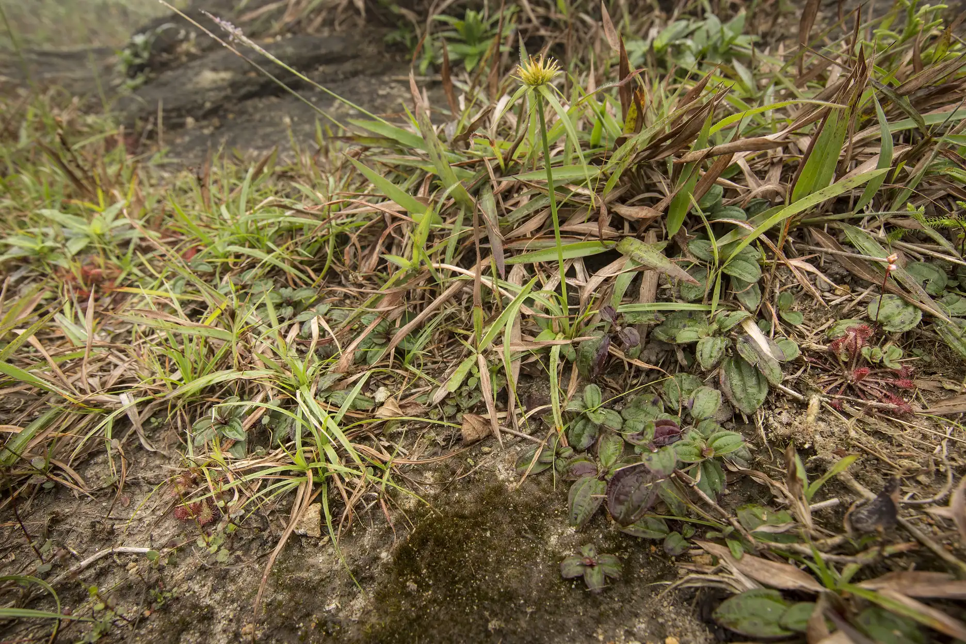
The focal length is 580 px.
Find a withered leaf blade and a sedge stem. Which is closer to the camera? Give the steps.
Withered leaf blade: pixel (765, 569), depth ~ 27.2 cm
Sedge stem: pixel (553, 213), depth ~ 31.0 cm
Comparison: 27.2 < 31.0
Answer: withered leaf blade
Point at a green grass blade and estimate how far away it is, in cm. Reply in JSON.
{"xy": [804, 206], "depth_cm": 33.9}
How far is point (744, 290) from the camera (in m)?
0.36
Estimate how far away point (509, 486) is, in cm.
33.9
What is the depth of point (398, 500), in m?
0.34
